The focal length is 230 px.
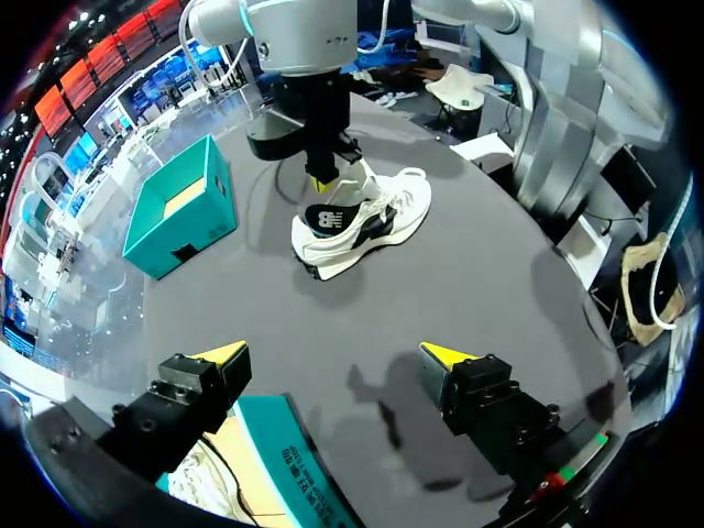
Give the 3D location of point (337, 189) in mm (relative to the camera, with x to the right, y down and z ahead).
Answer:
(-12, -112, 343)

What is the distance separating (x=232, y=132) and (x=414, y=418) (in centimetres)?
118.9

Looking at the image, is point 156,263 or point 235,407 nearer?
point 235,407

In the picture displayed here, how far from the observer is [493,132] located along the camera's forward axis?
3.211 feet

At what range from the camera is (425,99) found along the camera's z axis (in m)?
2.24

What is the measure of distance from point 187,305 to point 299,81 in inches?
19.52

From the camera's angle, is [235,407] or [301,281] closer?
[235,407]

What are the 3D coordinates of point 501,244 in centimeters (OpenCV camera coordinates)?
(30.9, -3.7, 38.6)

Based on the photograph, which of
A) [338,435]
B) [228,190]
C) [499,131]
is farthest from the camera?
[499,131]

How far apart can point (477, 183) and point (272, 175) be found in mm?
543

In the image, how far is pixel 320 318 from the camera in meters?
0.38

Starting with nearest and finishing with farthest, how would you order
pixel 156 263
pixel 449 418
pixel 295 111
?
pixel 449 418 → pixel 295 111 → pixel 156 263

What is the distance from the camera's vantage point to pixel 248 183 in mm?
610

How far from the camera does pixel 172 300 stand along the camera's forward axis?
0.45 meters

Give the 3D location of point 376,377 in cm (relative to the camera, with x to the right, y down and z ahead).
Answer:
(4.8, 17.3, 32.1)

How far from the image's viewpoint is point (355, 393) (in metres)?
0.31

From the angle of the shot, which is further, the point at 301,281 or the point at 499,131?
the point at 499,131

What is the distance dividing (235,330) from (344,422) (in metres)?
0.26

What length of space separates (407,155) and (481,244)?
0.31 m

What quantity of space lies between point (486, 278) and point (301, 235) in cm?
32.7

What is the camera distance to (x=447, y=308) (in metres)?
0.35

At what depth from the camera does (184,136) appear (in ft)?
10.79

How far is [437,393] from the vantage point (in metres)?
0.08
